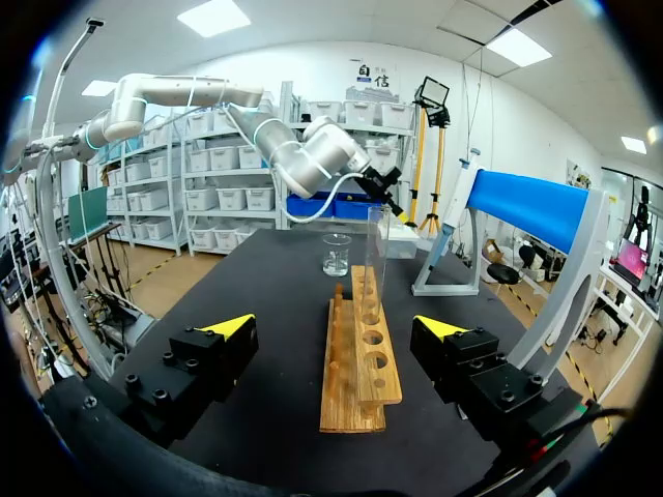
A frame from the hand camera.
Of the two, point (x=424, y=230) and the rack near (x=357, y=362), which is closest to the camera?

The rack near (x=357, y=362).

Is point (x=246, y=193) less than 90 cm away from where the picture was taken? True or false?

False.

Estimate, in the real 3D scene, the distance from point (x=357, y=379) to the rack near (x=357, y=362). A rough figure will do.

2 cm.

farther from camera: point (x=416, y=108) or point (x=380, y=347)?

Point (x=416, y=108).

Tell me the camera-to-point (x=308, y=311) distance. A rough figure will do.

37 cm.

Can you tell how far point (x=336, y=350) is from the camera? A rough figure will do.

26 cm.

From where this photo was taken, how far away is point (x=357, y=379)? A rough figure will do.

16 cm.

